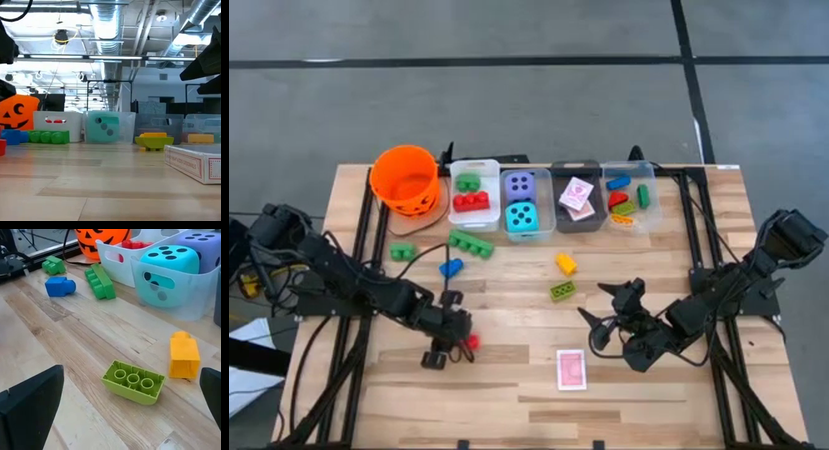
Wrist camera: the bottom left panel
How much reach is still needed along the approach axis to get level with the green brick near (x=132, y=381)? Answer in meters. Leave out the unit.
0.097
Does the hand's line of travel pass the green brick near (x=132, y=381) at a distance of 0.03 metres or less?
No
